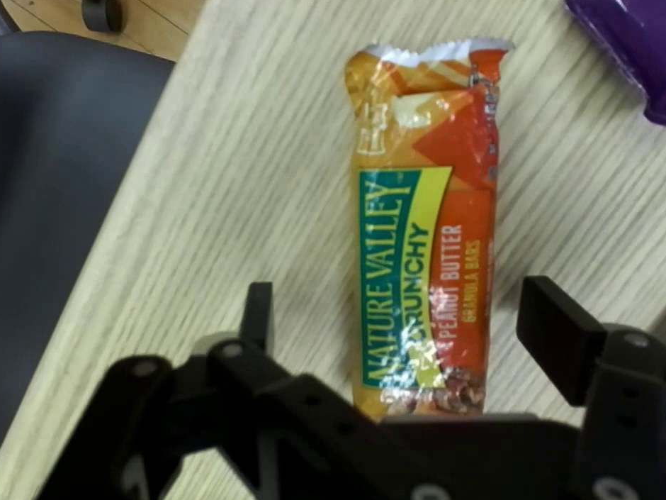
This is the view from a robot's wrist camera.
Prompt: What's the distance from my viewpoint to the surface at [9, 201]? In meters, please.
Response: 0.452

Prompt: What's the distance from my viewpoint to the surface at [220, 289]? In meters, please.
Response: 0.175

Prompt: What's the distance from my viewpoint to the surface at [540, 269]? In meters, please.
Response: 0.175

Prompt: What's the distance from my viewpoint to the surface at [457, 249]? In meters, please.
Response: 0.146

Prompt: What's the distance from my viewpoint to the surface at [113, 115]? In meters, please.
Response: 0.432

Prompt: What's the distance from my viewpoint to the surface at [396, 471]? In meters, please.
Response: 0.074

